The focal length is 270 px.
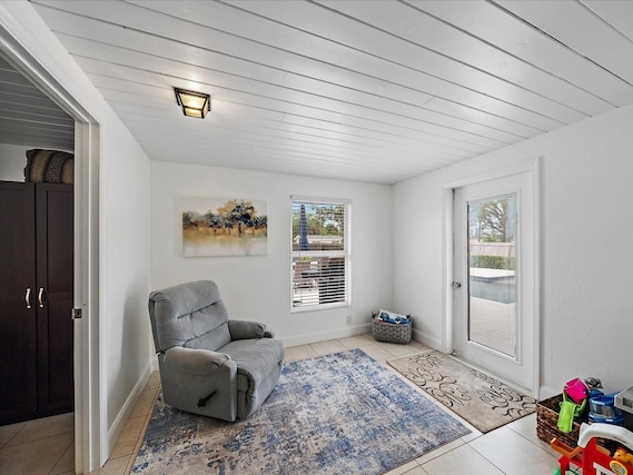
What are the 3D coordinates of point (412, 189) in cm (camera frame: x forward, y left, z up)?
(379, -137, 68)

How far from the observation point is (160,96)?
170cm

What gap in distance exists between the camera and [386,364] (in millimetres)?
3015

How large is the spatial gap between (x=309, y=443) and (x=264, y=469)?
13.4 inches

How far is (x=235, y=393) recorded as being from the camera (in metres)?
2.07

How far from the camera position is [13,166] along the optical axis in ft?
8.08

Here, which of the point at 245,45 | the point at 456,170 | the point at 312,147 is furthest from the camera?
the point at 456,170

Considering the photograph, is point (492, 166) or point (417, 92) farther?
point (492, 166)

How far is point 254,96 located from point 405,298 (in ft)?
10.9

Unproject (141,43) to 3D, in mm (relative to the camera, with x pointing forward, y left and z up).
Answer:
(1245, 772, 860)

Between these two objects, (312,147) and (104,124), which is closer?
(104,124)

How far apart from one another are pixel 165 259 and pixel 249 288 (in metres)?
0.99

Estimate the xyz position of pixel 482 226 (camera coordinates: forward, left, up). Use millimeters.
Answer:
(2885, -1815, 120)

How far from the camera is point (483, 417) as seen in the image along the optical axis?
2048mm

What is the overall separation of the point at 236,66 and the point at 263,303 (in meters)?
2.71

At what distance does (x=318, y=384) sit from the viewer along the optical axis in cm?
262

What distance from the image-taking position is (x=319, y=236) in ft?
12.6

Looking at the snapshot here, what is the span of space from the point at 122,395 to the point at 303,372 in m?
1.54

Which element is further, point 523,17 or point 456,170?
point 456,170

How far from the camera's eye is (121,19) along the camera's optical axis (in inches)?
43.7

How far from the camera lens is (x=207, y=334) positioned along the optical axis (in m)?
2.55

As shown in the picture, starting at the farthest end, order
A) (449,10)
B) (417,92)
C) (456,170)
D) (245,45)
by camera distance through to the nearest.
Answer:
1. (456,170)
2. (417,92)
3. (245,45)
4. (449,10)

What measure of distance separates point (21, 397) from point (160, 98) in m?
2.47
